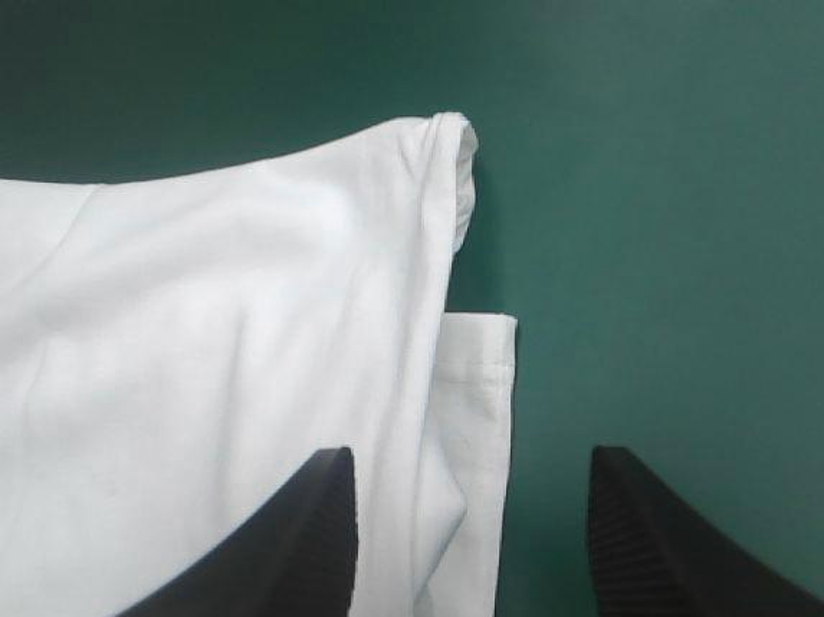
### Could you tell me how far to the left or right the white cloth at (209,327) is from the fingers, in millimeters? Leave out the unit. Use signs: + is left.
96

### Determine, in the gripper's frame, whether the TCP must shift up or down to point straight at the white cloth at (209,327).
down

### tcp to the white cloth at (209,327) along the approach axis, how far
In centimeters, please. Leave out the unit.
14.6

